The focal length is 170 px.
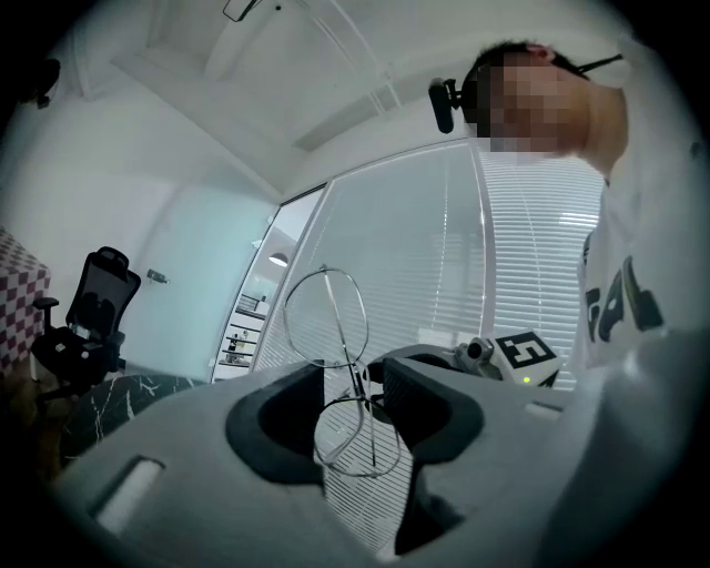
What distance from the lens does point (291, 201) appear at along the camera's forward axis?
173.5cm

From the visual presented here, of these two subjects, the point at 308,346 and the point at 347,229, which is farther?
the point at 347,229

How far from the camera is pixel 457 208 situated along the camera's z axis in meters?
0.64

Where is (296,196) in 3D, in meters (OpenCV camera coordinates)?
(-0.637, -0.937, 1.671)

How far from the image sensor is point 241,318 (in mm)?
2077

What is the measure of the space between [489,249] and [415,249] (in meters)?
0.29

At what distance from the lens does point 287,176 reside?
1.98 m

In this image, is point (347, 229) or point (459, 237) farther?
point (347, 229)

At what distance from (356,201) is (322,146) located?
1.82m

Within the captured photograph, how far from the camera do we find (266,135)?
1.66 meters

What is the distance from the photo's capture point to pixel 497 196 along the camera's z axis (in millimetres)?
549

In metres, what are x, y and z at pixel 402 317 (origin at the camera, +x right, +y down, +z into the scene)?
(0.176, 0.133, 0.603)

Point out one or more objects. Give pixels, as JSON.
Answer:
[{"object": "wire-rimmed glasses", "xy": [324, 316]}]

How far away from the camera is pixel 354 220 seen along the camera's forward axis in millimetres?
962

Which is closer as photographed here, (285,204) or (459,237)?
(459,237)

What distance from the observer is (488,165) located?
2.021ft

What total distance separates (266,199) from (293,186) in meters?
0.36

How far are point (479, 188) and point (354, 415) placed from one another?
109.9 centimetres
